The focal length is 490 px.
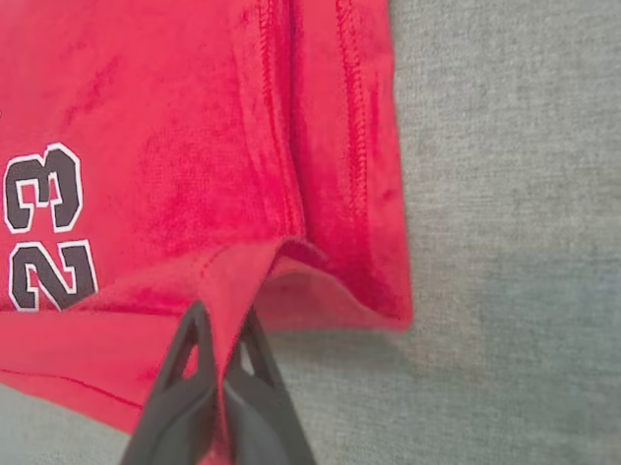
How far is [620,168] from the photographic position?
0.462ft

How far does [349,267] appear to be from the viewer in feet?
0.537

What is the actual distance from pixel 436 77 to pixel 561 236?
2.31 inches

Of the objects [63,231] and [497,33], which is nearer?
[497,33]

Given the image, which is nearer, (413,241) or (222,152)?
(413,241)

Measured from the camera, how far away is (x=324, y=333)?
6.56 inches

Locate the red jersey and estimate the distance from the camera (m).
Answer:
(132, 121), 0.204 m

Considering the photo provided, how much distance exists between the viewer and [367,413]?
15.9 centimetres

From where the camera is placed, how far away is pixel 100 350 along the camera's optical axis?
0.175 metres

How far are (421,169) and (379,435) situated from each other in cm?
8.4

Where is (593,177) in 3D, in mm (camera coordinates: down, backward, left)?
(-14, -143, -72)

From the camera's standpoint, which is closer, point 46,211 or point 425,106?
point 425,106

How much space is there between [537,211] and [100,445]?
20.2 centimetres

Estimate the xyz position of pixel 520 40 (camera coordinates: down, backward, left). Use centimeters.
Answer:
(-5.3, -15.3, -5.7)

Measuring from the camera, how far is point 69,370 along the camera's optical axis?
178mm

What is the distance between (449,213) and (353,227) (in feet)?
0.093

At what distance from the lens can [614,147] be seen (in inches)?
5.58

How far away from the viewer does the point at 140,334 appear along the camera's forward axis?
17.3 centimetres
